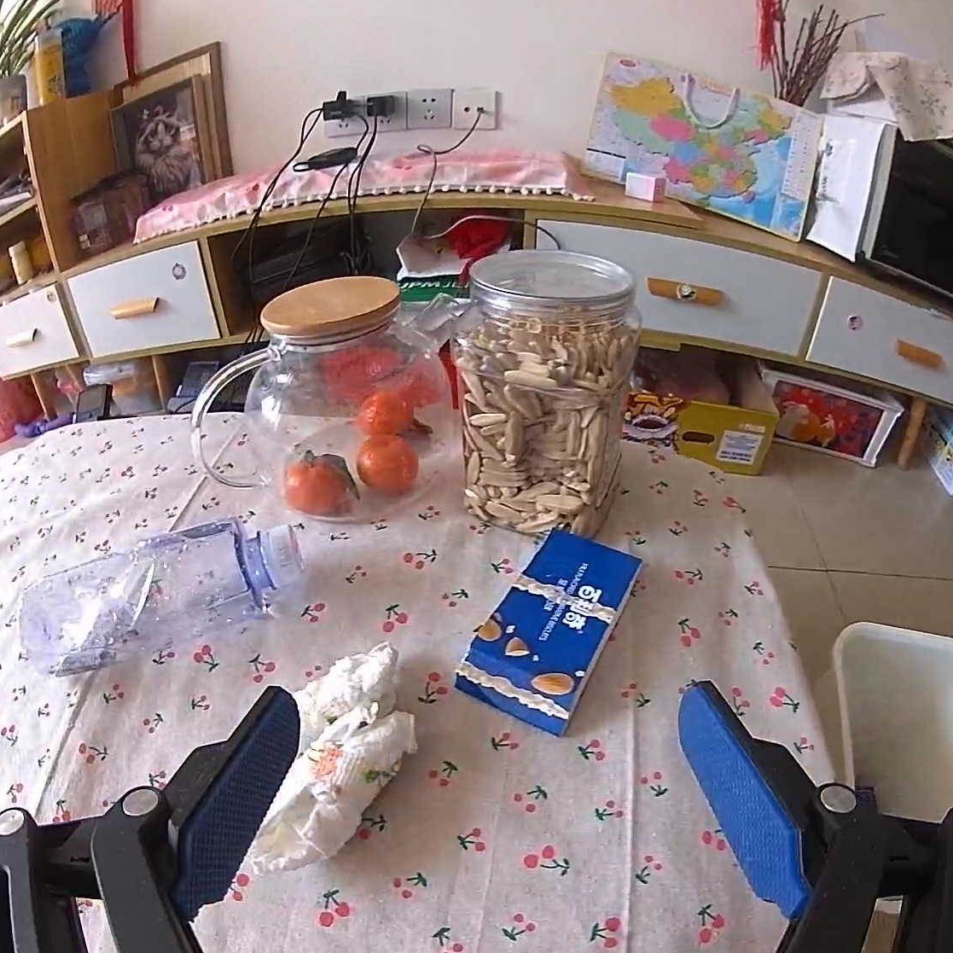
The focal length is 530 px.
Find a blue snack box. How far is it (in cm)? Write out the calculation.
Location: (556, 637)
Opposite edges: (500, 601), (601, 650)
Size in pixels = sqrt((601 - 500)^2 + (650 - 601)^2) = 112 px
Physical size: about 5.6 cm
Distance = focal length * physical size / size in pixels = 530 * 5.6 / 112 = 26.5 cm
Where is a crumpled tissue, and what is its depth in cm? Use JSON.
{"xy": [347, 757], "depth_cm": 20.1}
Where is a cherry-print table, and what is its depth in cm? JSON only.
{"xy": [543, 868], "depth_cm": 19.3}
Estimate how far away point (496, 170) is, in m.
0.651
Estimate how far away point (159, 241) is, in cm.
68.1
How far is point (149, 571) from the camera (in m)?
0.240
